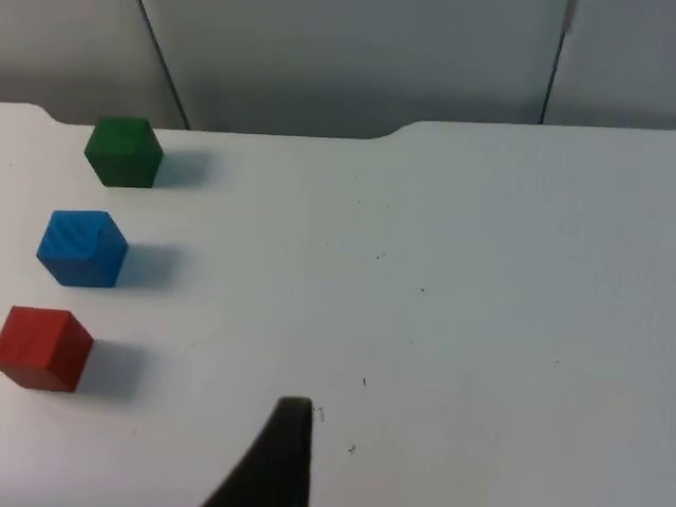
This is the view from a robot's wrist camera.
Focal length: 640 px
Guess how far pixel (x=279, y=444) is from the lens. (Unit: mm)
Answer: approx. 96mm
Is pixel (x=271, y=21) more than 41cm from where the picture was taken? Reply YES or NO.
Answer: YES
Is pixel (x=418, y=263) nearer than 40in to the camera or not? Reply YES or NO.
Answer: YES
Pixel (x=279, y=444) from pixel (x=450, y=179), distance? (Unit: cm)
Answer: approx. 55.1cm
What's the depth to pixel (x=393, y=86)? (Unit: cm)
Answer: approx. 68.0cm
